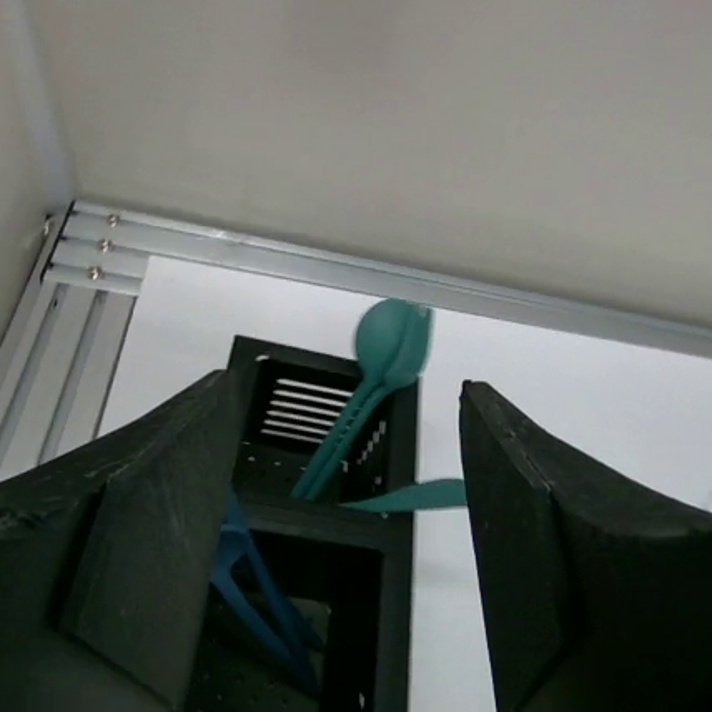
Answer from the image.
**Using a depth slice that isolates whichever of the teal spoon seen at (390, 343) and the aluminium rail seen at (338, 271) is nearer, would the slice contain the aluminium rail seen at (338, 271)?
A: yes B: no**
B

**If my eyes are on the teal spoon seen at (390, 343) and I'm where the camera is, should I glance left or right to spot the dark blue fork seen at (240, 603)?
A: right B: left**
B

